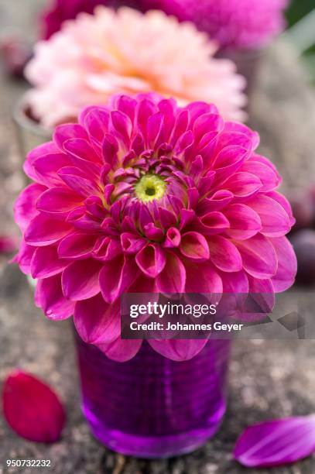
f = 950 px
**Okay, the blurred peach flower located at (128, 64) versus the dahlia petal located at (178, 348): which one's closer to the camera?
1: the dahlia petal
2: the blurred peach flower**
1

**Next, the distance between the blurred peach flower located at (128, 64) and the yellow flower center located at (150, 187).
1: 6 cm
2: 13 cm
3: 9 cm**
2

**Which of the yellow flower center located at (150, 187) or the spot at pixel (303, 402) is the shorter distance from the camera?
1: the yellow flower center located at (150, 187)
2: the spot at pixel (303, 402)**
1

